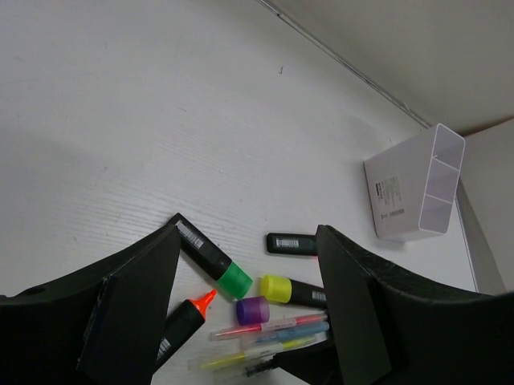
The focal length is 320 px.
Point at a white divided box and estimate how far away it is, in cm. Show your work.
Location: (413, 176)
Opposite edges: (412, 138), (429, 237)
Apparent size = √((429 - 412)² + (237 - 138)²) = 100 px
Actual size ≈ 15.4 cm
Distance from the camera = focal length · actual size / apparent size = 320 · 15.4 / 100 = 49.3 cm
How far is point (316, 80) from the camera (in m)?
0.55
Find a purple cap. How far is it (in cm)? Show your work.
Location: (252, 310)
Opposite edges: (237, 313), (268, 308)
Apparent size = √((268 - 237)² + (313 - 308)²) = 31 px
Actual size ≈ 3.2 cm
Distance from the camera = focal length · actual size / apparent size = 320 · 3.2 / 31 = 33.0 cm
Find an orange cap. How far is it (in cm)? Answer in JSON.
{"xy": [202, 302], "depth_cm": 28.5}
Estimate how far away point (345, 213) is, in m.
0.48
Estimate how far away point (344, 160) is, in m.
0.52
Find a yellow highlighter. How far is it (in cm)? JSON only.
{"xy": [258, 352], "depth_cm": 31.5}
